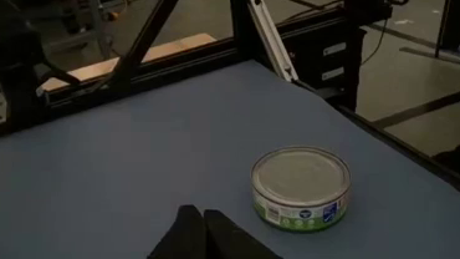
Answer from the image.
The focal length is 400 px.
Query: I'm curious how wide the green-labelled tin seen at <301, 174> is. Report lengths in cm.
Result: Roughly 7.7 centimeters.
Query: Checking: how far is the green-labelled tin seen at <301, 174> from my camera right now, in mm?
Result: 356 millimeters.
